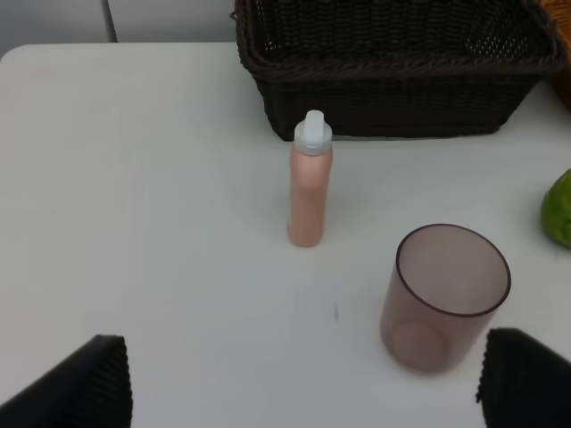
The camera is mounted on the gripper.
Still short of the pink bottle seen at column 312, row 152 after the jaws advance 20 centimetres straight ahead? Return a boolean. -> True
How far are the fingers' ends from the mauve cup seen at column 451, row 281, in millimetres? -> Approximately 291 millimetres
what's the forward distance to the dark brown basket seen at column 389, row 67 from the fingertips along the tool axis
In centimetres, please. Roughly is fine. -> Approximately 38 centimetres
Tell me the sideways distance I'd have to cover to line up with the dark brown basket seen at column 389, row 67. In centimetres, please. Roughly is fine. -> Right 8 centimetres
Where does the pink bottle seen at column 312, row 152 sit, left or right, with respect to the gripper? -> Right
